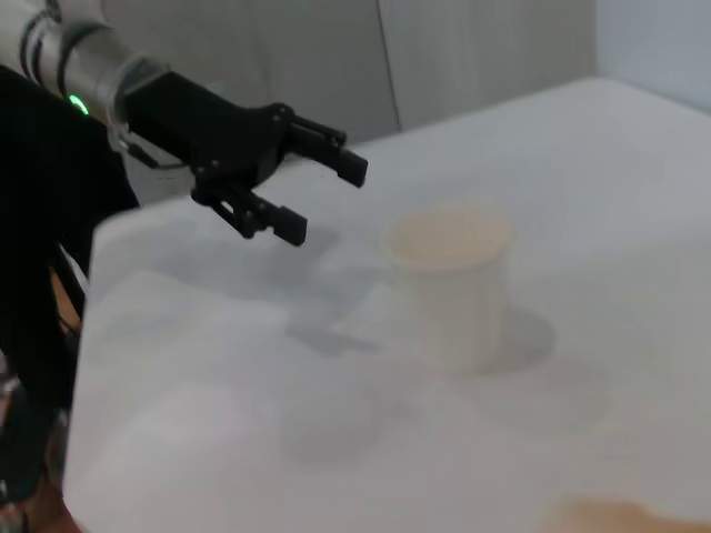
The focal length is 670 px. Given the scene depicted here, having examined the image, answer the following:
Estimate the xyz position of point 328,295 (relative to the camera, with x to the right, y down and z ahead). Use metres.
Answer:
(-0.026, 0.021, 0.497)

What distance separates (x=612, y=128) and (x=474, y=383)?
1.255ft

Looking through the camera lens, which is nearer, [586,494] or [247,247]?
[586,494]

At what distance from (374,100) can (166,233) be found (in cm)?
129.7

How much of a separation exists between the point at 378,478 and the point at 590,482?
0.104 meters

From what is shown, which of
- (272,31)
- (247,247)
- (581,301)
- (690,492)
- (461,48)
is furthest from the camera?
(272,31)

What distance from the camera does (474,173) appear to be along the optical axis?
24.76 inches

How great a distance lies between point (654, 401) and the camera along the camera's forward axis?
0.360m

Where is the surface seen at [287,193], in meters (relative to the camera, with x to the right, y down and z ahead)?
(-0.075, -0.074, 0.663)

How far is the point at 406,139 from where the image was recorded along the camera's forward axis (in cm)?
73.0

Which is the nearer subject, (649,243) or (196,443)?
(196,443)

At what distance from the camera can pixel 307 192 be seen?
2.158 ft

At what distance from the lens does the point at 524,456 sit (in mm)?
344

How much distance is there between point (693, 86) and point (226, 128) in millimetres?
483

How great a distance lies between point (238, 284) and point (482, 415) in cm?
24.0

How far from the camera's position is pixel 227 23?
1.677m

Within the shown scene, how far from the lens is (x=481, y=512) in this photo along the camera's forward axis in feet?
1.051

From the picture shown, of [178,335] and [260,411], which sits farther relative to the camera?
[178,335]

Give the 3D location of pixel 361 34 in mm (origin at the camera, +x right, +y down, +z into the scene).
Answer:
(-4, -603, 1746)

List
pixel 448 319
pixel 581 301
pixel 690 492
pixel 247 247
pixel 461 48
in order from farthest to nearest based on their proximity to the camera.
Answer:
pixel 461 48 → pixel 247 247 → pixel 581 301 → pixel 448 319 → pixel 690 492

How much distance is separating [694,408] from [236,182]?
27.7cm

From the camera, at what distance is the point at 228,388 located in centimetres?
42.7

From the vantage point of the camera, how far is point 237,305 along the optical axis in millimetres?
506
